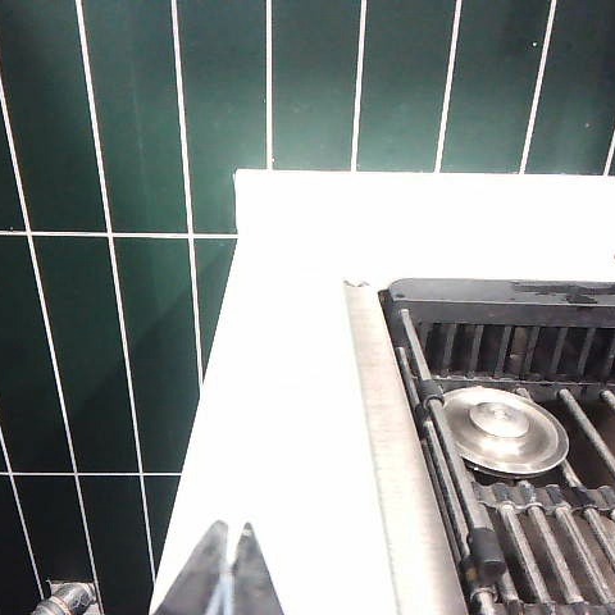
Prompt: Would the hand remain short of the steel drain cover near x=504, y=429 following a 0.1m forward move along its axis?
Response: Yes.

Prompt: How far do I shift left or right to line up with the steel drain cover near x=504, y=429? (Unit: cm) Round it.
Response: Probably 14cm right.

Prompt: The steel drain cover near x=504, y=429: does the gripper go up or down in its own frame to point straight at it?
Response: Move the gripper down.

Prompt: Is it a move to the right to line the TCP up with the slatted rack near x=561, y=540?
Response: Yes.

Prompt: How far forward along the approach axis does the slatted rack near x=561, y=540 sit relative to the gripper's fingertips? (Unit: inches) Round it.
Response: 6in from the fingertips.

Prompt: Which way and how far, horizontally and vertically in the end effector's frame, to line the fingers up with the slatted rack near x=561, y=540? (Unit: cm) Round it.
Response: You'd move 16cm right and 20cm down.

